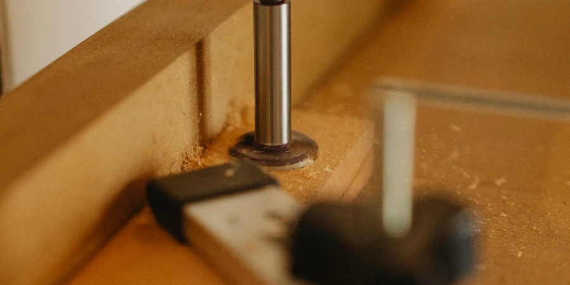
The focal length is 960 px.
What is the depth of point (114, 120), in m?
0.32
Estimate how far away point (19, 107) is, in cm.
32.5
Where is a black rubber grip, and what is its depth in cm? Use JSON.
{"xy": [199, 189], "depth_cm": 32.8}
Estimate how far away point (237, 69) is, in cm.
41.2
